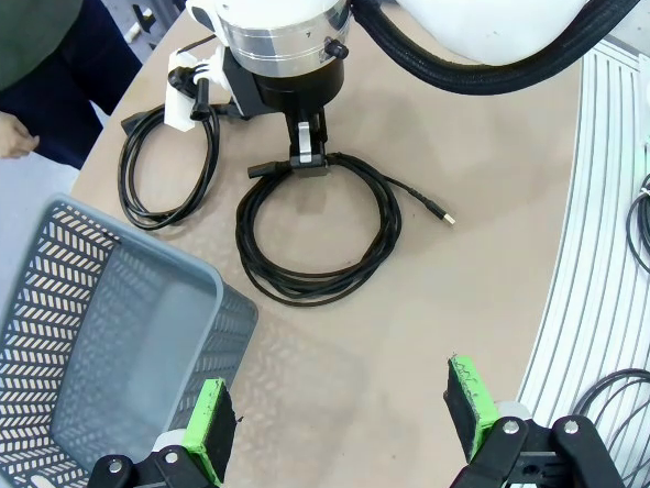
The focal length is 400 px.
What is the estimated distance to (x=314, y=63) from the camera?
0.796 ft

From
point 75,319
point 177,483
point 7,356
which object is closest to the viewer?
point 177,483

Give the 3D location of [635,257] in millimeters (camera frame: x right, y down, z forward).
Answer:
(491, 18, 495)

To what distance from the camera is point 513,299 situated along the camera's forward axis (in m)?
0.370

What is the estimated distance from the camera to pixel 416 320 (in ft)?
1.236

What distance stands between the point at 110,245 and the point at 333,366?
11.46 inches

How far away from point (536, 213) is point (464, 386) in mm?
344

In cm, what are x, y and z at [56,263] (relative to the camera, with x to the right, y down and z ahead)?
(-28.1, 1.8, 35.0)

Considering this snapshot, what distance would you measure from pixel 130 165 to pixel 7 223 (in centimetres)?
170.3

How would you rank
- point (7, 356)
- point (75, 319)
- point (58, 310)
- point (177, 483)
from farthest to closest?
point (75, 319) > point (58, 310) > point (7, 356) > point (177, 483)

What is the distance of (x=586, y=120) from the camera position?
0.560 m

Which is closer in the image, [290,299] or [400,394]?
[400,394]

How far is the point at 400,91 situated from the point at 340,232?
0.188 metres

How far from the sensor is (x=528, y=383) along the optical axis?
482 mm

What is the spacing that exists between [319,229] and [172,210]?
0.167 meters

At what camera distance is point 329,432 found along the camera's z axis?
1.174 ft

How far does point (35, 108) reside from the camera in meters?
0.632

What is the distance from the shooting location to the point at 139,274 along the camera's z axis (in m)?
0.419

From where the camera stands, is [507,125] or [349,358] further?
[507,125]

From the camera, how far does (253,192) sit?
41.5cm

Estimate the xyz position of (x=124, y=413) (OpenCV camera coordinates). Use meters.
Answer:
(-0.226, 0.189, 0.380)

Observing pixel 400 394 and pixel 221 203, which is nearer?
pixel 400 394

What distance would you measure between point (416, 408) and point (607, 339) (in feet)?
1.166
